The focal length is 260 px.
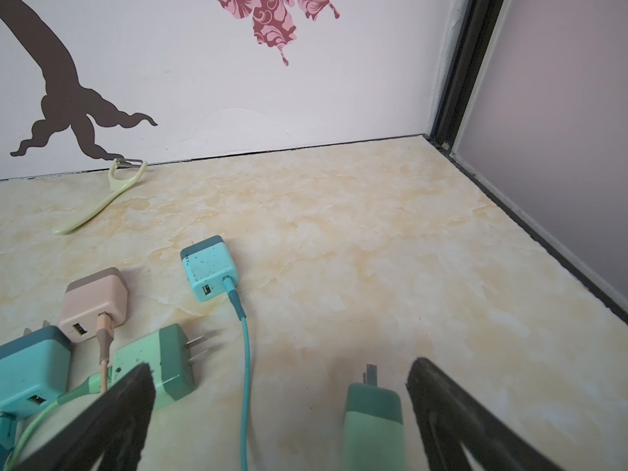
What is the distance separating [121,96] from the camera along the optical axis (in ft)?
1.228

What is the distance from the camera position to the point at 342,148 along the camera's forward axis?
1.383 feet

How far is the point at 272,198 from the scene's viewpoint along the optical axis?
1.088 feet

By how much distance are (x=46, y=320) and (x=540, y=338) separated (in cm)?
39.5

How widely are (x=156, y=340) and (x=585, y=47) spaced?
18.06 inches

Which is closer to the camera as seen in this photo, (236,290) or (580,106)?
(236,290)

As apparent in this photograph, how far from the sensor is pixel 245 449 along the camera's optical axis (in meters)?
0.154

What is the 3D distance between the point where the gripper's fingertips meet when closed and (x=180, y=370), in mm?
102

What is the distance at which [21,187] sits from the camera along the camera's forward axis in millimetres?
352

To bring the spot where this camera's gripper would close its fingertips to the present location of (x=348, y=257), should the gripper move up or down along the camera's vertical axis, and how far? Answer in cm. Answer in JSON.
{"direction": "up", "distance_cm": 2.7}

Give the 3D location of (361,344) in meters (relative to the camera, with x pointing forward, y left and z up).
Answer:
(0.205, -0.034, -0.075)

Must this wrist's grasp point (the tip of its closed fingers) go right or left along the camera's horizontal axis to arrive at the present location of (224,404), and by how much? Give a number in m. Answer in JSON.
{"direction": "left", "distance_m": 0.046}

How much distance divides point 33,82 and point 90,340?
408mm

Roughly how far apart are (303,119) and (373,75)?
126 mm

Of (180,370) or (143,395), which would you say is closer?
(143,395)

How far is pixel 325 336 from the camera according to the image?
20.8 cm

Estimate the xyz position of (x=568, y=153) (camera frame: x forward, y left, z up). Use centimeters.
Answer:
(31.6, -26.9, 8.3)

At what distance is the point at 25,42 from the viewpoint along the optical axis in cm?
31.2

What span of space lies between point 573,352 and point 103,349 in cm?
32.3

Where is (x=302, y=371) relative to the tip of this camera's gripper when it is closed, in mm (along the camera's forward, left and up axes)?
(94, -4, -42)

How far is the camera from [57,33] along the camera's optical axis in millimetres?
316

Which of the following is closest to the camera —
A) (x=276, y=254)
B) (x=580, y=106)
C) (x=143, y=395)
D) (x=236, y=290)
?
(x=143, y=395)

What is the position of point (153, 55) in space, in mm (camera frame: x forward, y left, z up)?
(355, 238, 251)

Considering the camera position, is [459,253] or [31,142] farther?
[31,142]

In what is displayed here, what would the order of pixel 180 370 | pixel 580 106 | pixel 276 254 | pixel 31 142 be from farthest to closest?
pixel 31 142
pixel 580 106
pixel 276 254
pixel 180 370

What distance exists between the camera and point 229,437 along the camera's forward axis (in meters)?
0.161

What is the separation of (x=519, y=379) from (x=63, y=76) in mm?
615
